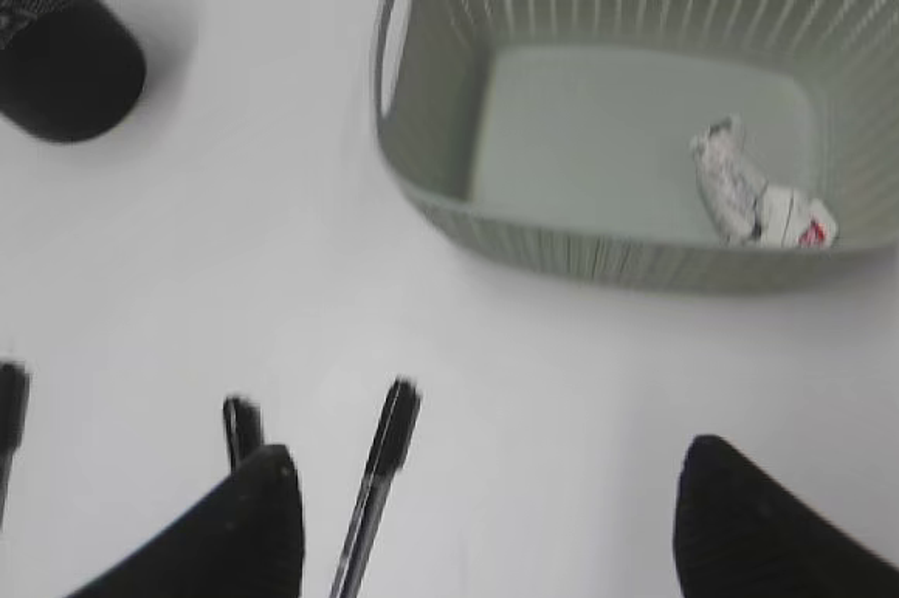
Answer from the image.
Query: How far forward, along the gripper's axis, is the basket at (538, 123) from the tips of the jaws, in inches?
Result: 10.9 in.
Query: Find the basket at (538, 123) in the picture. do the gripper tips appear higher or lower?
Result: Lower.
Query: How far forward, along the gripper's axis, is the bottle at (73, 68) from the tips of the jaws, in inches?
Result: 11.2 in.
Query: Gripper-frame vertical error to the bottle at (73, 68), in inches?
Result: 1.7 in up.
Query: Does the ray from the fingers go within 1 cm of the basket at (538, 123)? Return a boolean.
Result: False
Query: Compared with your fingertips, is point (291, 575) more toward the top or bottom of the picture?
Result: Bottom.
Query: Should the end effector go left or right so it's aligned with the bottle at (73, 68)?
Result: Left.
